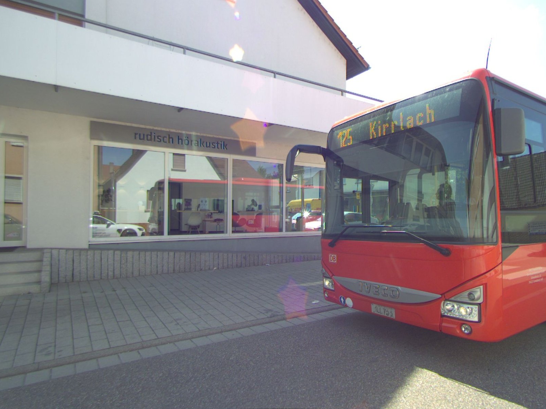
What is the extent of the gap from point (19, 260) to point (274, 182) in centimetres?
1121

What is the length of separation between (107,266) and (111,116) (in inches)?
132

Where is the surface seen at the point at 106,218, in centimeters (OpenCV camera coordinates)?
(-605, 50, 1240)

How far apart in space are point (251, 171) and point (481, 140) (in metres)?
12.7

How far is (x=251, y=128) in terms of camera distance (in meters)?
8.95

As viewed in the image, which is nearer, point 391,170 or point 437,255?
point 437,255

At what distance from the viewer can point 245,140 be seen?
10.2 m

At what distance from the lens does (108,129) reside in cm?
825

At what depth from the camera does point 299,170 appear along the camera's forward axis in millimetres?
13490

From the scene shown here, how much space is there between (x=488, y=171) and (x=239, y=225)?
1221 centimetres

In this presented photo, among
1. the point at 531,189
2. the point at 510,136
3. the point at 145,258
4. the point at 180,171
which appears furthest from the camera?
the point at 180,171

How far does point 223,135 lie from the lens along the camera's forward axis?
31.9 feet

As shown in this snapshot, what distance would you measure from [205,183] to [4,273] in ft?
28.4

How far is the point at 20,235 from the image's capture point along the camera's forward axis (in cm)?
765

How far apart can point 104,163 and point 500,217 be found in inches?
491

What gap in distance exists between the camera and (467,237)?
3231mm

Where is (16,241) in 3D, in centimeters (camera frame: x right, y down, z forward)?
(-565, 79, 762)

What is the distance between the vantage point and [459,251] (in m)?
3.22

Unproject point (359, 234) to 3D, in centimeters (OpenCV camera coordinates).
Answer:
(112, 37, 430)

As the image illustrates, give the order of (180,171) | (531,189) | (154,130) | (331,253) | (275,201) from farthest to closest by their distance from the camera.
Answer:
1. (275,201)
2. (180,171)
3. (154,130)
4. (331,253)
5. (531,189)

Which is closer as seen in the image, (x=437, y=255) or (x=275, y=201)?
(x=437, y=255)

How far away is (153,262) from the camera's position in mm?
7796

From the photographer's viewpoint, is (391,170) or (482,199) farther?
(391,170)
